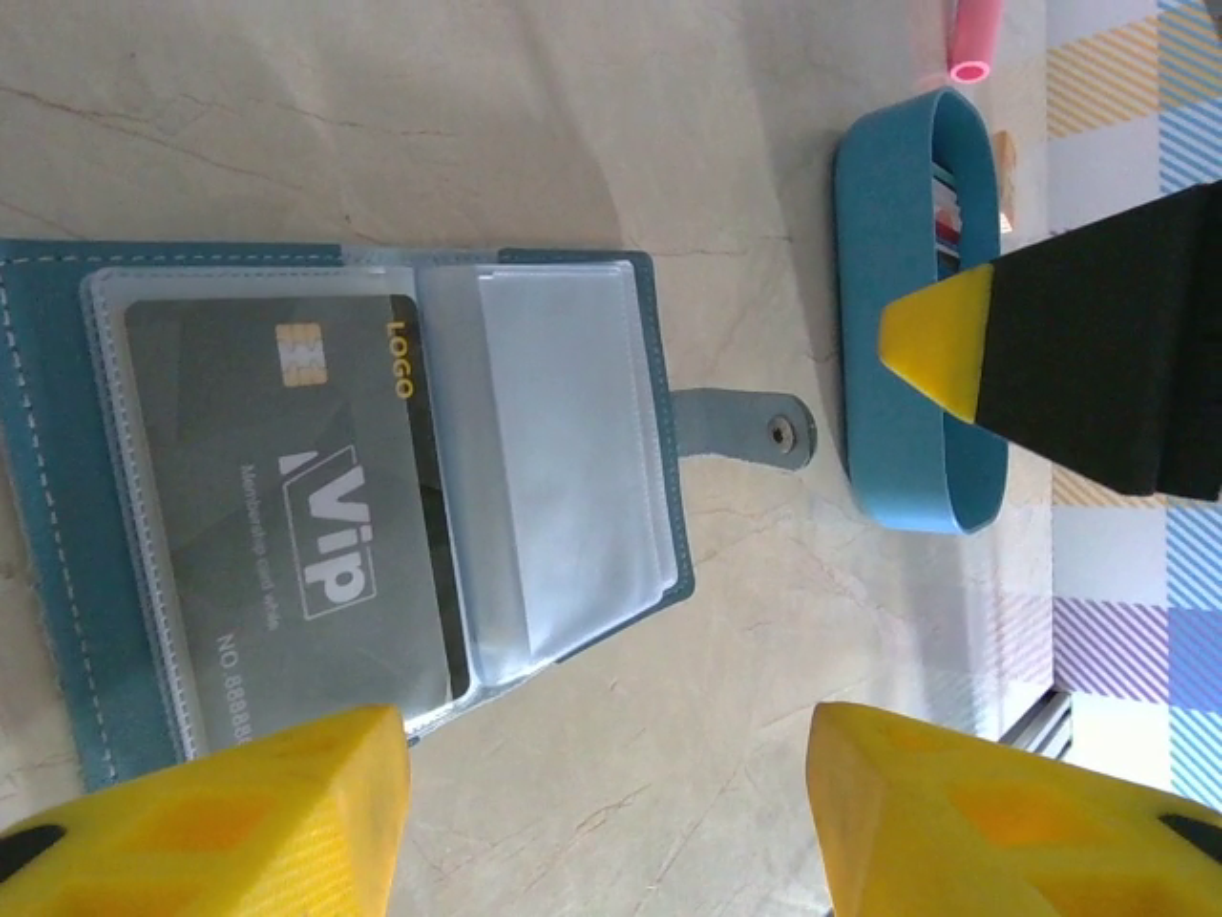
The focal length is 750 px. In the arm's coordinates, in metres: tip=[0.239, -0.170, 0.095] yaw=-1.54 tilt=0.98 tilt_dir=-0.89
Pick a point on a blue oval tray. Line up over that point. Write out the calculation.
Blue oval tray: pixel (898, 459)
Going straight down, the gripper lands at: (320, 673)
Offset right in the picture ≈ 0.241 m
Offset up in the picture ≈ 0.050 m
Picture right, in the arm's axes = (cos(yaw), sin(yaw)) = (cos(-1.54), sin(-1.54)) = (0.031, -1.000)
Picture up, in the arm's axes = (-sin(yaw), cos(yaw)) = (1.000, 0.031)
Move = offset right × picture right + offset up × picture up = 0.241 × (0.031, -1.000) + 0.050 × (1.000, 0.031) = (0.057, -0.239) m
Target = tip + move = (0.239, -0.170) + (0.057, -0.239) = (0.296, -0.409) m
Distance to move = √(0.057² + (-0.239)²) = 0.246 m
Lined up before the move (within 0.02 m)? 0.246 ≥ 0.02, so no
